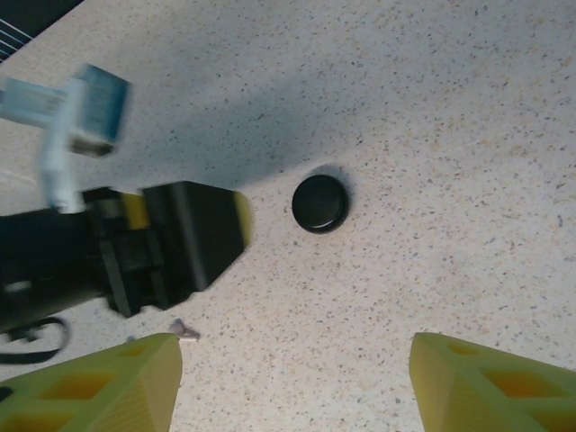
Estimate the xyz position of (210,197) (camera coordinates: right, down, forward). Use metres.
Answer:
(-0.044, -0.012, 0.194)

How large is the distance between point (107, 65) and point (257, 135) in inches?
10.01

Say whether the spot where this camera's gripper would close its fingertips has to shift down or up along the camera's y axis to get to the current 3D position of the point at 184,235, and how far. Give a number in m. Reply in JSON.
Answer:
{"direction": "up", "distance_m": 0.027}

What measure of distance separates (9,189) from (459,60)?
58.2 centimetres

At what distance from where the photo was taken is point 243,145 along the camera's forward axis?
344mm

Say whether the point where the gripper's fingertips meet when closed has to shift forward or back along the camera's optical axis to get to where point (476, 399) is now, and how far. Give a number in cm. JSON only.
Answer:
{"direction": "back", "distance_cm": 3.1}

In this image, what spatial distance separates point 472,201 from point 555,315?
0.298 ft

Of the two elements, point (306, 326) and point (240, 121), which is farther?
point (240, 121)

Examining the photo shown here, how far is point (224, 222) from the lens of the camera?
20.4cm

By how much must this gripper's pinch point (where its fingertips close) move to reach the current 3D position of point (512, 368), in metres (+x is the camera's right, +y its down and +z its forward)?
(0.044, -0.005, -0.023)

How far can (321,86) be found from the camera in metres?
0.318

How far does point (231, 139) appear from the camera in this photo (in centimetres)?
35.1

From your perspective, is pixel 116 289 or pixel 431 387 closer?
pixel 431 387

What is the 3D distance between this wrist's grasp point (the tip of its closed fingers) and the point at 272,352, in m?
0.226

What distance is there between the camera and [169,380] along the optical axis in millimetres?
87

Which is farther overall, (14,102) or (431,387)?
(14,102)

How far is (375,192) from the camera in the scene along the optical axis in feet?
0.939

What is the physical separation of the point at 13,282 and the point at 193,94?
0.915 ft

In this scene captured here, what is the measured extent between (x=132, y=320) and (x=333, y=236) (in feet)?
0.775

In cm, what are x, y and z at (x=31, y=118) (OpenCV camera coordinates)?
(-13.0, -5.1, 17.6)

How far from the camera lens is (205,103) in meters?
0.370

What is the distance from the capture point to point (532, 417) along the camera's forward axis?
5.6 cm

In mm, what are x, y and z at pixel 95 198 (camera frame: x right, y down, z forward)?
(-96, -11, 173)

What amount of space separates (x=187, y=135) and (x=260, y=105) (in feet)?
0.292

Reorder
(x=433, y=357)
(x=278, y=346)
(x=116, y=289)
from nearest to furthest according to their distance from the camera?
1. (x=433, y=357)
2. (x=116, y=289)
3. (x=278, y=346)

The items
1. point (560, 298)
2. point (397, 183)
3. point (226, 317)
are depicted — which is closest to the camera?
point (560, 298)

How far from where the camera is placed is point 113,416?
0.061 metres
